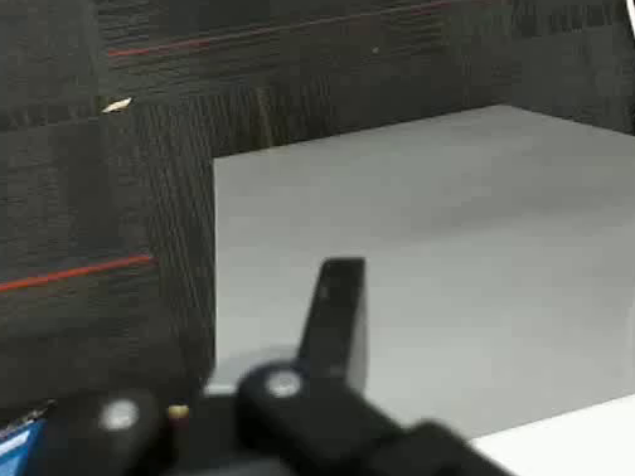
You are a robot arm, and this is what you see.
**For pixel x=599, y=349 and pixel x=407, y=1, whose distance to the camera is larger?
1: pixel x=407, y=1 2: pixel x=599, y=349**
1

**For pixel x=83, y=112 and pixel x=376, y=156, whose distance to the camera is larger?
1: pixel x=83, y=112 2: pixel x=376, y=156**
1

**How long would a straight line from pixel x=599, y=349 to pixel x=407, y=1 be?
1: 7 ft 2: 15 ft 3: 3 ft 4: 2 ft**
3

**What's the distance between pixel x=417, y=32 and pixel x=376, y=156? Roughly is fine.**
1 ft

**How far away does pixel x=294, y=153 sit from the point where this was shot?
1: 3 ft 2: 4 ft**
2

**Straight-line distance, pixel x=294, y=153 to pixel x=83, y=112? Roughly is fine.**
1 ft

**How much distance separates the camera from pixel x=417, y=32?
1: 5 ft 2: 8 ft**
1

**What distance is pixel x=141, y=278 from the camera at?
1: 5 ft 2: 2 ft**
1

